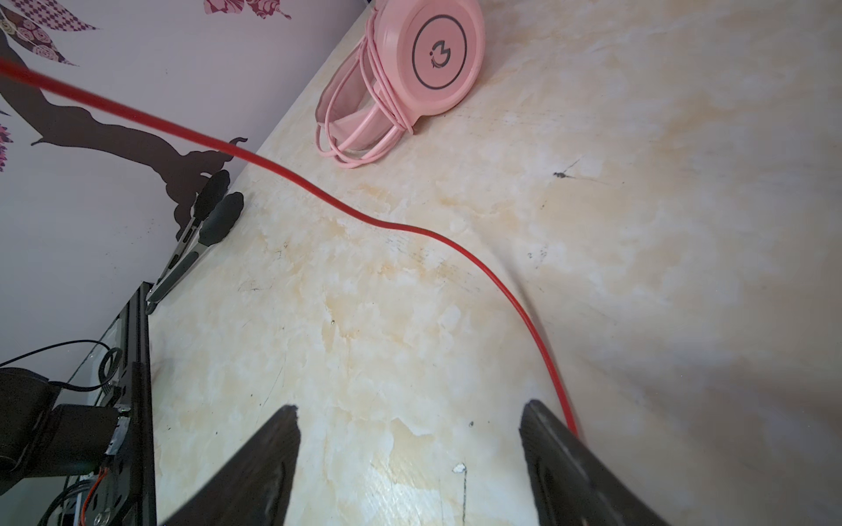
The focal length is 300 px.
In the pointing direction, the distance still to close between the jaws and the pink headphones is 22.7 cm.
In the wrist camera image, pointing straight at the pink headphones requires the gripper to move up.
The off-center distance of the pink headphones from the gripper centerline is 0.3 cm right.
